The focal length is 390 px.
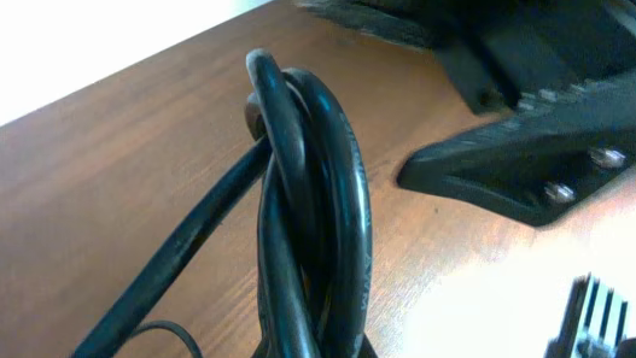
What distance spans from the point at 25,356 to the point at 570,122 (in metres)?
0.475

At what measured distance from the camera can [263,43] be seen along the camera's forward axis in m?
0.746

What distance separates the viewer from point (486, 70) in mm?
174

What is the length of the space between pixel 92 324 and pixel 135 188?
0.173 meters

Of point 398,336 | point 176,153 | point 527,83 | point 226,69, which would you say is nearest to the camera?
point 527,83

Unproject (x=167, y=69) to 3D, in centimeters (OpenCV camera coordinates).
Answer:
(-24.9, -18.1, 65.4)

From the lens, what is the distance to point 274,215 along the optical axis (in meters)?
0.061

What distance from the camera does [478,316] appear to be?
18.94 inches

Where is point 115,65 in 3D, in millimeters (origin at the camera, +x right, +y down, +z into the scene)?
(-318, -178, 621)

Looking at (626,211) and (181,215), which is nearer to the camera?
(181,215)

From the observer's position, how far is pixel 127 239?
462mm

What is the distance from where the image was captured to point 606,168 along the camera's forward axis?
4.92 inches

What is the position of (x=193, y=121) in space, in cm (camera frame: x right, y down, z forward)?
(-18.6, -8.7, 59.3)

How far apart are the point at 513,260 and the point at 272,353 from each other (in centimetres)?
57.2

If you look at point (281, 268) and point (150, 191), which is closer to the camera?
point (281, 268)

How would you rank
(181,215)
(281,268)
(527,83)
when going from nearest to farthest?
(281,268) → (527,83) → (181,215)

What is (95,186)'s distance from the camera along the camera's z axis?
1.631ft

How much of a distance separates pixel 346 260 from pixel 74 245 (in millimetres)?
483

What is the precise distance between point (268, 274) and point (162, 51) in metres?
0.714

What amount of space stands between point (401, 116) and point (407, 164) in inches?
23.55

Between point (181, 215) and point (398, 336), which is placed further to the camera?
point (181, 215)

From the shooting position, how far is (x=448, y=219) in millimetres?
568

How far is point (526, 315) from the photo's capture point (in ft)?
1.623
